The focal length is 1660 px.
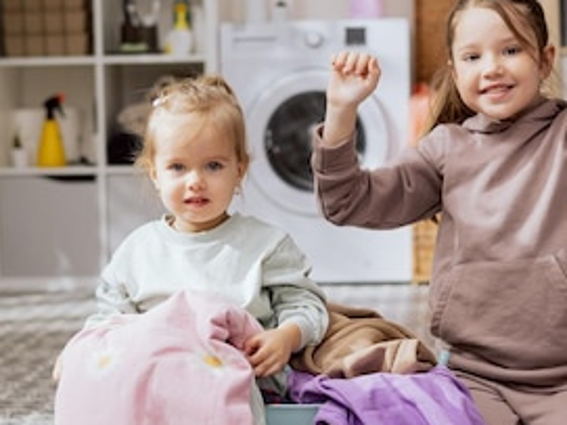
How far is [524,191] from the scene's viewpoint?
93.6 inches

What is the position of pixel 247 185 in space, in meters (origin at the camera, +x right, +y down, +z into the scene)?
(-0.11, -0.09, 5.32)

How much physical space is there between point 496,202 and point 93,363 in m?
0.64

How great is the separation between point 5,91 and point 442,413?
359 centimetres

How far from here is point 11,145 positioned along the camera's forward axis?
5.56 m

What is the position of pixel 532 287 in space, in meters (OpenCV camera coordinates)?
(0.35, 0.11, 2.35)

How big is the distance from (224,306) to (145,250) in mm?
206

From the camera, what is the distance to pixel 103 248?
5.42 m

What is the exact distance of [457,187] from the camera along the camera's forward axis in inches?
95.9

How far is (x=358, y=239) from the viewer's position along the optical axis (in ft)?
17.5

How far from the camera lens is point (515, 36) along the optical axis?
236 centimetres

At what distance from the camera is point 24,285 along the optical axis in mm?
5442

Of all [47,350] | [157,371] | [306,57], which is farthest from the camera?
[306,57]

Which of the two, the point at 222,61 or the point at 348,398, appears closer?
the point at 348,398

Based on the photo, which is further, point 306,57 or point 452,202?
point 306,57

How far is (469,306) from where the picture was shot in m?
2.39

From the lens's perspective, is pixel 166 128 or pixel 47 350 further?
pixel 47 350

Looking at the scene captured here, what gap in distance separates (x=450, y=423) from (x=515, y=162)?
440mm

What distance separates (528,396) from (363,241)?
2.98m

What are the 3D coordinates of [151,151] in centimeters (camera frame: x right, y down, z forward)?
(-18, -8, 231)

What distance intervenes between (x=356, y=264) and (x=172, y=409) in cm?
329

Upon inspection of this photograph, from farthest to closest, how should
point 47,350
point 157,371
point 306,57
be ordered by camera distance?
point 306,57 > point 47,350 > point 157,371

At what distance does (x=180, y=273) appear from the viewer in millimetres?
2308
